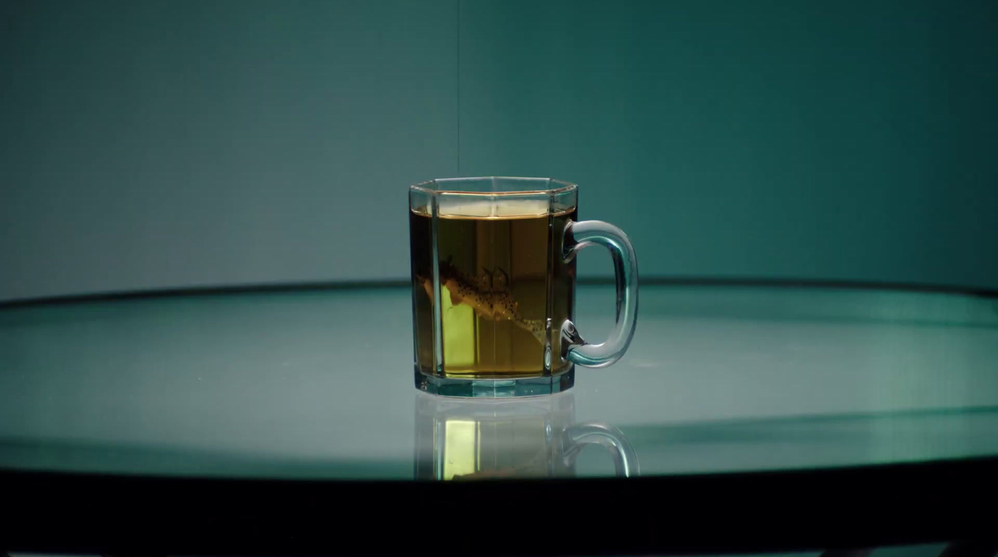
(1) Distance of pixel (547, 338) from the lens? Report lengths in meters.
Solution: 0.834 meters
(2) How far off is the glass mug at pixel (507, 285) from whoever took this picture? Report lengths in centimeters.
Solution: 82.9 centimeters
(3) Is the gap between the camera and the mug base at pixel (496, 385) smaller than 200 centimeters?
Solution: yes
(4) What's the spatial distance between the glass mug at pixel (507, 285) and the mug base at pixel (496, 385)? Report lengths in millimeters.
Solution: 48 millimeters
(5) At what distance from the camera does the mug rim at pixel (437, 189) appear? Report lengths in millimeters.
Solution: 861 millimeters
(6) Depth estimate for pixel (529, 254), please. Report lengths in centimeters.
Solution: 83.1 centimeters
